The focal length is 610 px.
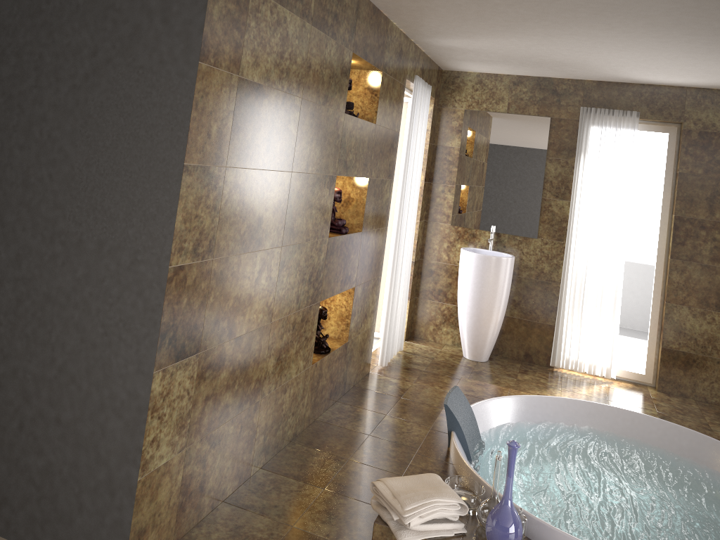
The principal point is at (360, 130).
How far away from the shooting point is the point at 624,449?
348cm

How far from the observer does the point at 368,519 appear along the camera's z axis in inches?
102

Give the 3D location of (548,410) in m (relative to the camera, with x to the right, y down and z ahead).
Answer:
(1.18, 1.74, 3.78)

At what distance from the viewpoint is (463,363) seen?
4977mm

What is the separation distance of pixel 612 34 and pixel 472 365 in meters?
2.87

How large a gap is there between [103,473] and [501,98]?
4348 millimetres

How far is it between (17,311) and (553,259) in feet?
13.9

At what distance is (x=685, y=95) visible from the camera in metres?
5.05

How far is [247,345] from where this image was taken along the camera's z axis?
267 cm

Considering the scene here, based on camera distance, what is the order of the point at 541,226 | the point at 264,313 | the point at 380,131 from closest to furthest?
the point at 264,313, the point at 380,131, the point at 541,226

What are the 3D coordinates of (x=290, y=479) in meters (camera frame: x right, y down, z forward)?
(-0.33, 1.64, 2.85)

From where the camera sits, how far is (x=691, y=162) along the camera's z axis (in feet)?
16.4

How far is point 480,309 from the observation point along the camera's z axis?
16.5 ft

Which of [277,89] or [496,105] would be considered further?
[496,105]

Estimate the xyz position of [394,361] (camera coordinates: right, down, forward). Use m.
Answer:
(0.27, 1.83, 4.82)

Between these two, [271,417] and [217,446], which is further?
[271,417]

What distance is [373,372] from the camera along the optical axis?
14.7 ft

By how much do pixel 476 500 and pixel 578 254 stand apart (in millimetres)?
3010

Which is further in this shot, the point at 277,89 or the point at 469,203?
the point at 469,203

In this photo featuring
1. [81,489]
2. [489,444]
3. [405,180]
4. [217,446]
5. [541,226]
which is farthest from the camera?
[541,226]

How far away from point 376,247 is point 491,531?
86.5 inches

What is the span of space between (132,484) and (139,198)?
96cm

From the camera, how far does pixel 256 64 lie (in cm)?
250
